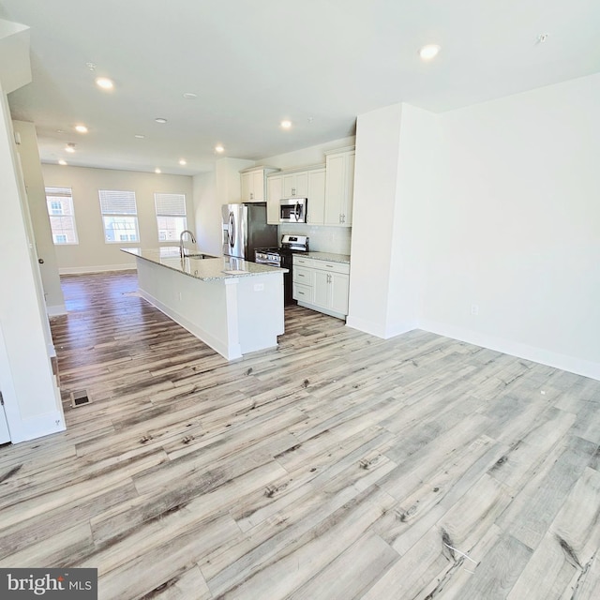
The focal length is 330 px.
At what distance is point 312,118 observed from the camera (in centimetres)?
414

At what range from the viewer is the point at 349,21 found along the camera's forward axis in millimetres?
2160

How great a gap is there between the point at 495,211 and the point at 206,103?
3.44m

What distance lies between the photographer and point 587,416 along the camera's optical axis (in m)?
2.52

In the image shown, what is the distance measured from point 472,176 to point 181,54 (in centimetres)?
320

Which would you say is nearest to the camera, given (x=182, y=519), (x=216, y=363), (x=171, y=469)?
(x=182, y=519)

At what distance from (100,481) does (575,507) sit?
8.53 ft

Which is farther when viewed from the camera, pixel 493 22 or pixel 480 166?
pixel 480 166

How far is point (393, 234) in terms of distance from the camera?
152 inches

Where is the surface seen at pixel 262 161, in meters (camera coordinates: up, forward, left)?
(2.94, 6.94, 0.79)

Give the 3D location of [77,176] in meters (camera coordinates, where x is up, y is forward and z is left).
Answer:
(3.17, 8.38, 5.72)

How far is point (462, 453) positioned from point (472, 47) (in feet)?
9.57

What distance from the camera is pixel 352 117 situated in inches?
161

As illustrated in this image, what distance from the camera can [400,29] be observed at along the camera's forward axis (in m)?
2.24

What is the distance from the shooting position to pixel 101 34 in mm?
2324

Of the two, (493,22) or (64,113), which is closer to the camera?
(493,22)

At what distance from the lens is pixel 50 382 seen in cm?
221

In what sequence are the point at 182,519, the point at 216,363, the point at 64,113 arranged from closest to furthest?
the point at 182,519 → the point at 216,363 → the point at 64,113

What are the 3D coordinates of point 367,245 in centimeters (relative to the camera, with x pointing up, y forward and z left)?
(70, 417, -86)

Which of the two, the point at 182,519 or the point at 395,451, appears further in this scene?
the point at 395,451

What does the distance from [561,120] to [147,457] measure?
4.45 meters

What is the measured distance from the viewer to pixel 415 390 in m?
2.87

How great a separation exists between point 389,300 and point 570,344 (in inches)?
72.0
